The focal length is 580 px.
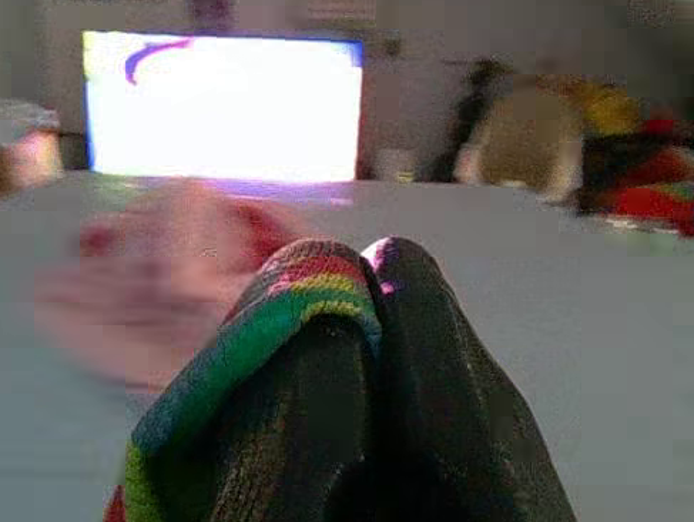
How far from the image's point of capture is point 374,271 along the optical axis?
0.082 meters

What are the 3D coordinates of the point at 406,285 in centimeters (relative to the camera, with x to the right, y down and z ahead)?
(0.8, 0.3, 7.6)

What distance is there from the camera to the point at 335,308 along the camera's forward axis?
0.212ft

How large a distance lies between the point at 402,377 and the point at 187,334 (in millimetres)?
301

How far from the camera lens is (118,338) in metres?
0.337

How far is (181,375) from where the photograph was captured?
63mm

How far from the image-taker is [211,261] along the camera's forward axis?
0.369 metres

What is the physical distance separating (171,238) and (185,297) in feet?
0.152

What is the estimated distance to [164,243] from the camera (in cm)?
38.0

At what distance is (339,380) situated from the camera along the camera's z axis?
0.059 m

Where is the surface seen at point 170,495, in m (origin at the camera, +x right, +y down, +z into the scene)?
(-0.019, 0.024, 0.060)

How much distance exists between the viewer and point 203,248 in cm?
37.3

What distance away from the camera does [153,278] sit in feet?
1.221

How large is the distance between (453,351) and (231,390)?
0.97 inches

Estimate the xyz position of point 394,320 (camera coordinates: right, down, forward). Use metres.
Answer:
(0.005, 0.007, 0.069)
